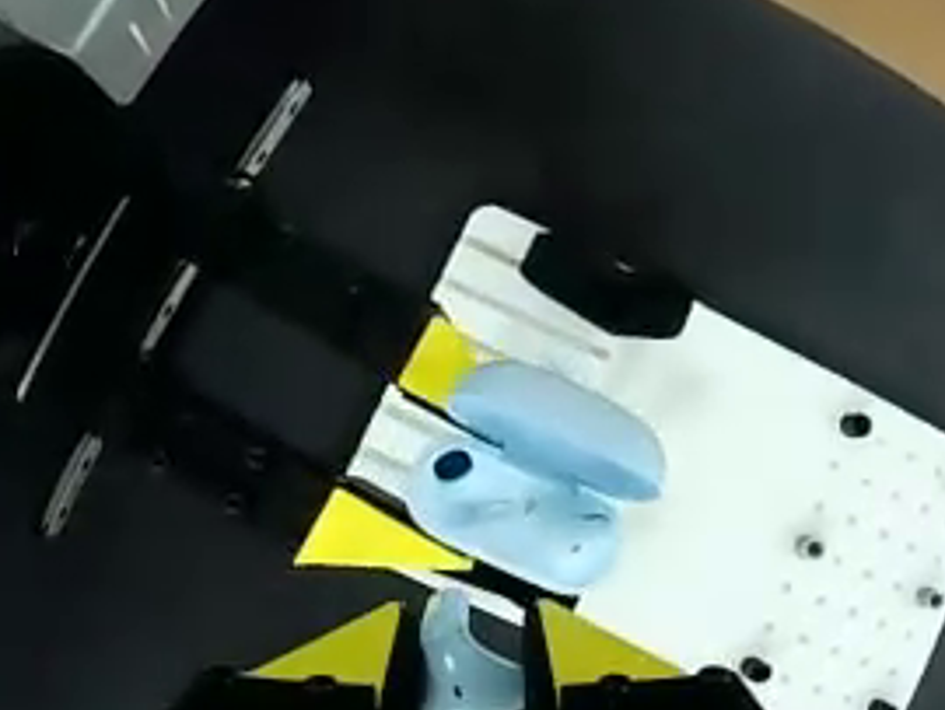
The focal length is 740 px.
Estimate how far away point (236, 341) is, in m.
0.310
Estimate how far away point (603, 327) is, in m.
0.297
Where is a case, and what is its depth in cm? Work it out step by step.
Pixel: (540, 449)
Endpoints: (494, 564), (583, 385)
Span in pixels = √((583 − 494)² + (564 − 385)²) = 200 px
True span ≈ 4.2 cm
Distance = focal length × true span ÷ span in pixels = 740 × 4.2 ÷ 200 = 15.5 cm
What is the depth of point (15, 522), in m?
0.286
